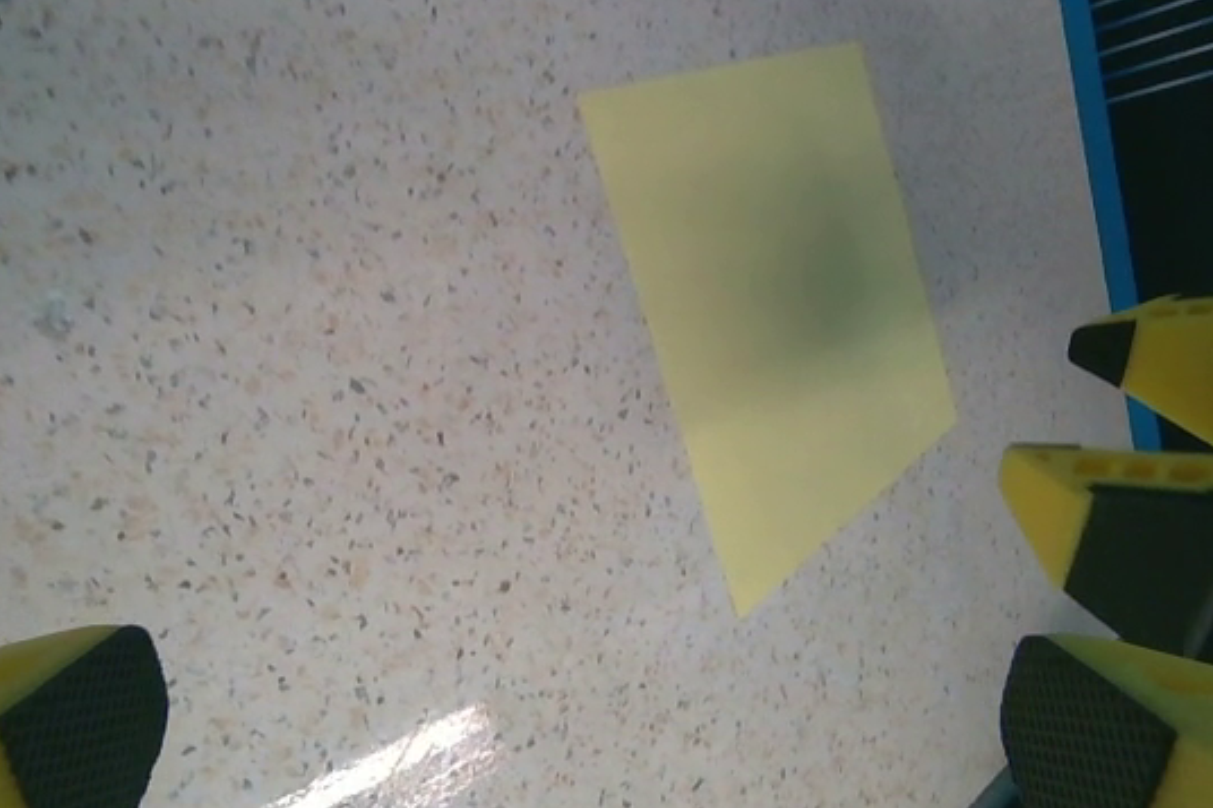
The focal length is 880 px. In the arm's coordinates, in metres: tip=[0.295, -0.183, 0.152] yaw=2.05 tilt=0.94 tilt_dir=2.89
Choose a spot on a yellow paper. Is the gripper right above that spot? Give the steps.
Yellow paper: pixel (745, 170)
Going straight down, the gripper lands at: (163, 579)
Offset right in the picture ≈ 0.209 m
Offset up in the picture ≈ 0.150 m
Picture right, in the arm's axes = (cos(yaw), sin(yaw)) = (cos(2.05), sin(2.05)) = (-0.461, 0.887)
Picture up, in the arm's axes = (-sin(yaw), cos(yaw)) = (-0.887, -0.461)
Move = offset right * picture right + offset up * picture up = 0.209 * (-0.461, 0.887) + 0.150 * (-0.887, -0.461) = (-0.229, 0.116) m
Goal = tip + move = (0.295, -0.183) + (-0.229, 0.116) = (0.066, -0.067) m
Distance to move = sqrt((-0.229)^2 + 0.116^2) = 0.257 m
Lined up (within 0.02 m)? 0.257 >= 0.02, so no
